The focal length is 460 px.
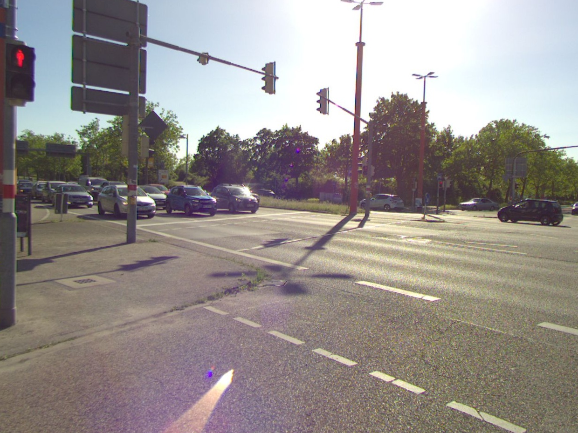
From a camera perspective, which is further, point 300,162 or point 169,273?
point 300,162

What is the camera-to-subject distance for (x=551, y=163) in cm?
7426

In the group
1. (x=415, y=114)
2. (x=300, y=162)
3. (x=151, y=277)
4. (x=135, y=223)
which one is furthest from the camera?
(x=300, y=162)

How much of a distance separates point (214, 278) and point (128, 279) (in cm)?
137

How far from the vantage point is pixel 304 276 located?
8.23 metres

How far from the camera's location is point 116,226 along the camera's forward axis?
637 inches

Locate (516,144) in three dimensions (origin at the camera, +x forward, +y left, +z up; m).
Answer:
(58.77, -28.33, 8.65)

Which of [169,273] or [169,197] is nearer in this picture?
[169,273]

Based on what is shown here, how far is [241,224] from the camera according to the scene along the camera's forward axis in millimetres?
18653

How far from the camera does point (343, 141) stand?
63279mm

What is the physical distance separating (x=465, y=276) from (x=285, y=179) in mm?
71070

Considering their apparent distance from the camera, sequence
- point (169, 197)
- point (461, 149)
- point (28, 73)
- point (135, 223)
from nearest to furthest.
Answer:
point (28, 73) < point (135, 223) < point (169, 197) < point (461, 149)

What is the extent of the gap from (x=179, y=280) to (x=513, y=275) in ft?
20.6

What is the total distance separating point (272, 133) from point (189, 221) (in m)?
54.3

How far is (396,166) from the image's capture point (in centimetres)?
6038

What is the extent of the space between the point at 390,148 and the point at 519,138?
86.0 feet

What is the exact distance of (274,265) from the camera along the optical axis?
369 inches

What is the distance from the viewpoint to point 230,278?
25.4 ft

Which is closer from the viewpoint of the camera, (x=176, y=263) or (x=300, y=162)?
(x=176, y=263)

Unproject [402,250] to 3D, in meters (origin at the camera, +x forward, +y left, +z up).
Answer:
(12.24, -2.97, -0.85)

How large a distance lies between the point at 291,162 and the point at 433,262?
67431mm

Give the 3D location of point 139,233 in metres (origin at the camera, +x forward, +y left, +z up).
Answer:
(14.51, 4.76, -0.52)

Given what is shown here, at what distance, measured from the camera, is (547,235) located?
1714 cm
